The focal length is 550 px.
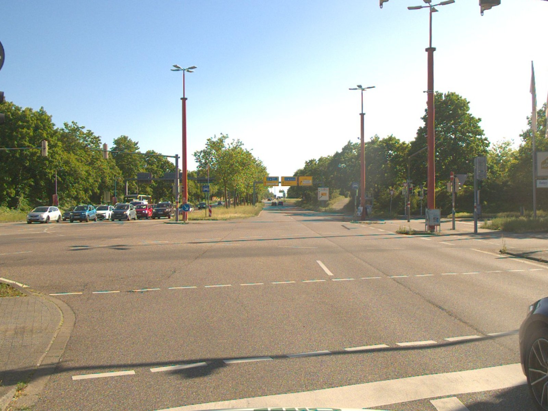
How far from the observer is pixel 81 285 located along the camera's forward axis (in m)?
10.7

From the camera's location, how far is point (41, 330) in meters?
6.89

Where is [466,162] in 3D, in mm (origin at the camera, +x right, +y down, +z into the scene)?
(21972, -4728, 63310)

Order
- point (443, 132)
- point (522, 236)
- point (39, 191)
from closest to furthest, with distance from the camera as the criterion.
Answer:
1. point (522, 236)
2. point (443, 132)
3. point (39, 191)

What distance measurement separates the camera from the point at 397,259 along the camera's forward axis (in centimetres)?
1598

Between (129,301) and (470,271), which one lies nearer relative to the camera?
(129,301)

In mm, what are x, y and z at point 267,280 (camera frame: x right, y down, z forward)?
(-136, 1483, 11489)

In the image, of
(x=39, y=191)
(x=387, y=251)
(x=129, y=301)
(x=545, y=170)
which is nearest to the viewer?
(x=129, y=301)

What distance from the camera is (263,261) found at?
15.0m

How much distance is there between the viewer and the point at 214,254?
55.8 feet

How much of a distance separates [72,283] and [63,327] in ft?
13.4

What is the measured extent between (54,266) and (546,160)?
1240 inches

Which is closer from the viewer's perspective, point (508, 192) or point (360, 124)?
point (360, 124)

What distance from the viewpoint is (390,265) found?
14371 mm

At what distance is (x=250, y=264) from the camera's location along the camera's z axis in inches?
561

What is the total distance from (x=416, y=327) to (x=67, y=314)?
489cm

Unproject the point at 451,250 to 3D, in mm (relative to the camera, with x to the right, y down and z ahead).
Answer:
(5920, 1444, 18533)

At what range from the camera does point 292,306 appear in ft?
28.1

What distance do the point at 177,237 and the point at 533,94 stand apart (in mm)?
24396

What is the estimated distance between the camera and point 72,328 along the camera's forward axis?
7.00 metres

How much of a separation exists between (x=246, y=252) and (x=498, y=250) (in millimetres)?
8620

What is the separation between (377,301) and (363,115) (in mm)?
47672

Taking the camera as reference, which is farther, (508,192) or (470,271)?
(508,192)
